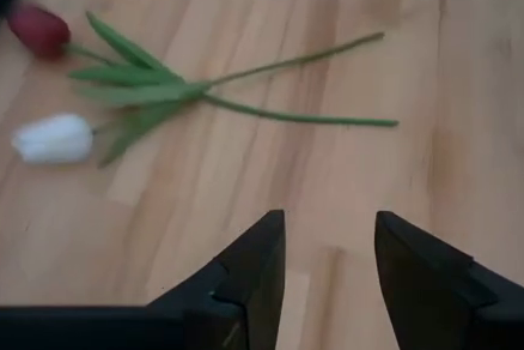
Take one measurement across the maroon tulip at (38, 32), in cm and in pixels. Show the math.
True size ≈ 3.4 cm
Opposite edges: (24, 46), (56, 15)
Size in the image = √((56 - 24)² + (46 - 15)²) = 45 px
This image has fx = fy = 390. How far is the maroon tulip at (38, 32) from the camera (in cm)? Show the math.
Distance from the camera = focal length · true size / size in the image = 390 · 3.4 / 45 = 29.5 cm
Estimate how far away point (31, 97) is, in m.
0.296
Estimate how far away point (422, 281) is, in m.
0.075
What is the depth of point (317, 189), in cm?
31.9
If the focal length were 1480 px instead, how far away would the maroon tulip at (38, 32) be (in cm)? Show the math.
Distance from the camera = focal length · true size / size in the image = 1480 · 3.4 / 45 = 111.8 cm
